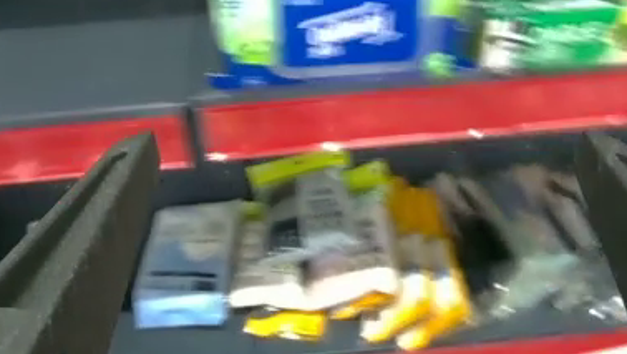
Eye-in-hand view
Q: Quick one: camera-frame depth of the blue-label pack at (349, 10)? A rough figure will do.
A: 37 cm.
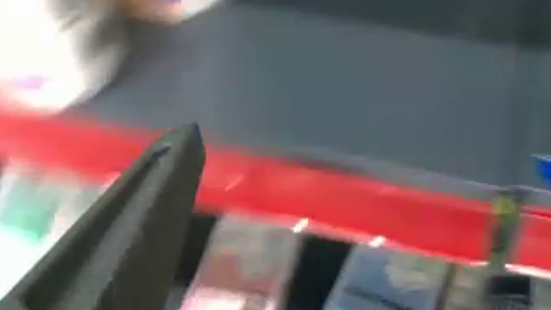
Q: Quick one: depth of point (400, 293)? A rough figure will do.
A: 69 cm.
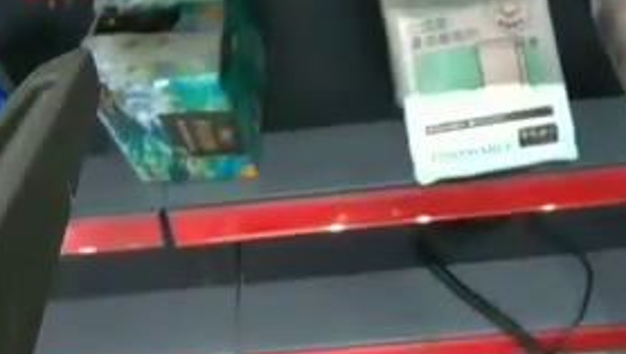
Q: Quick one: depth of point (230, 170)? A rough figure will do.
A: 79 cm.
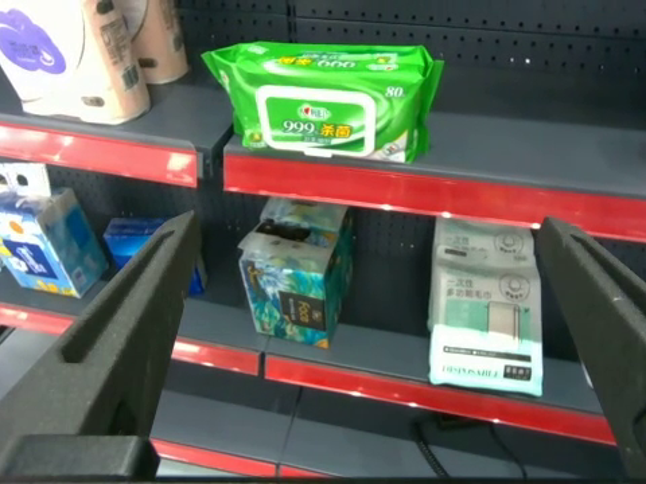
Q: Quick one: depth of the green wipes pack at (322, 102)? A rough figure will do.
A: 41 cm.
